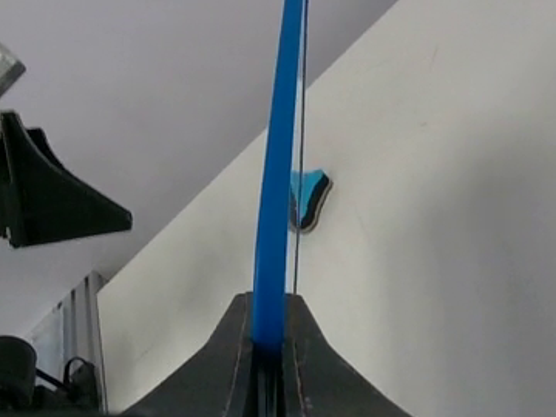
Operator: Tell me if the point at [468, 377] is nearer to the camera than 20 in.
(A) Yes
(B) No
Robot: (A)
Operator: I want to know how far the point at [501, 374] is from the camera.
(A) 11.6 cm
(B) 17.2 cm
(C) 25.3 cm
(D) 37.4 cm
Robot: (D)
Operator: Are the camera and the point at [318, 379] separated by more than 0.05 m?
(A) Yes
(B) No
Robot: (A)
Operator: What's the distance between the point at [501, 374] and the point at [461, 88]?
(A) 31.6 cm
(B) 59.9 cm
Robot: (A)
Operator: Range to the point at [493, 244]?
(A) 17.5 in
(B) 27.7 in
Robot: (A)
